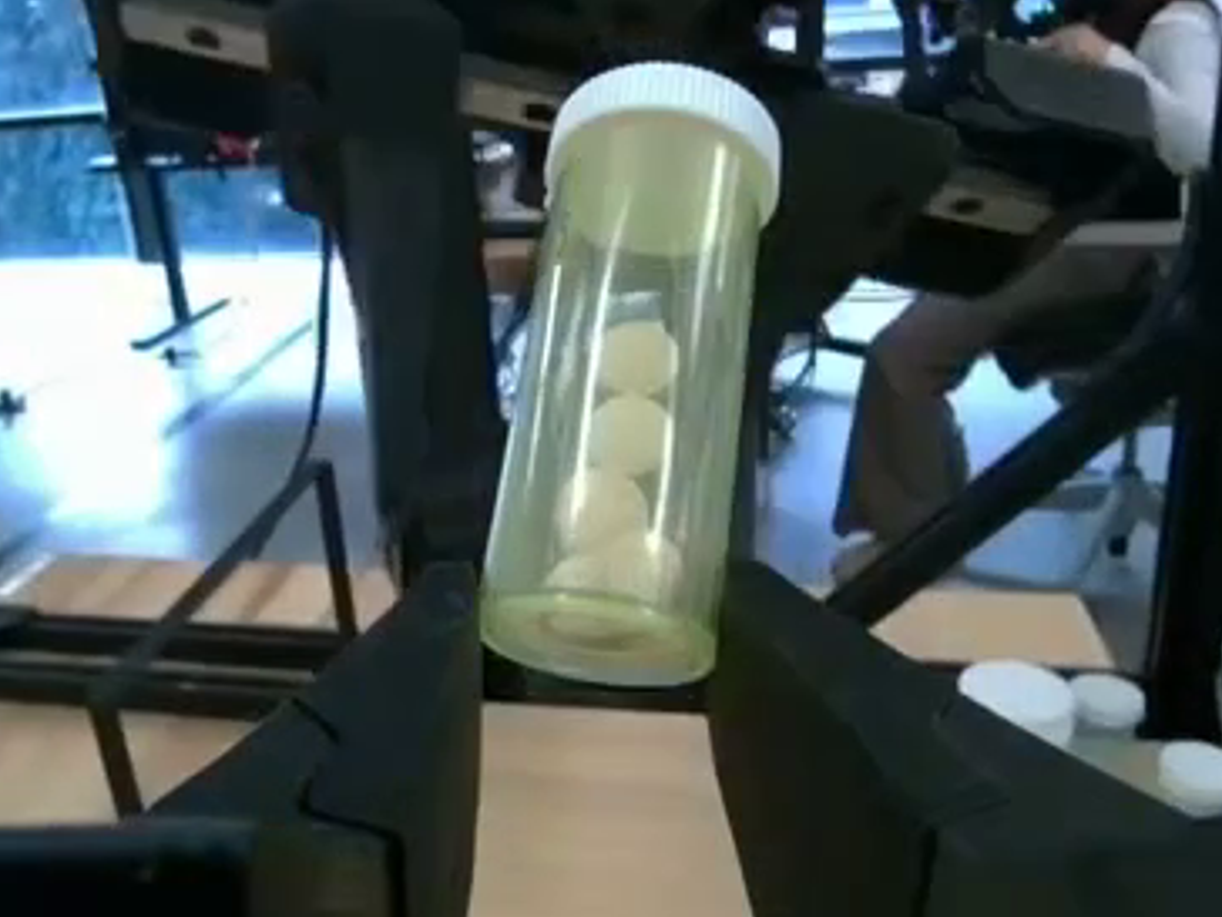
(1) An arrow drawn on the photo from the yellow-green bottle at (x=663, y=146) to the white cap at (x=1015, y=680) points which way horizontally, left or right?
Solution: right
(2) If one arm comes in from the left edge of the photo and another from the right, which arm is farther from the white cap at (x=1015, y=680), right or left?
Solution: left
(3) Moving at the same steady speed straight from the camera, which could the gripper reach first, the white cap at (x=1015, y=680) or the yellow-green bottle at (x=663, y=146)?
Solution: the yellow-green bottle
(4) If you crop this photo from the top edge downward, is the yellow-green bottle at (x=663, y=146) the last of the two to be cut away, compared with the white cap at (x=1015, y=680)?
Solution: no
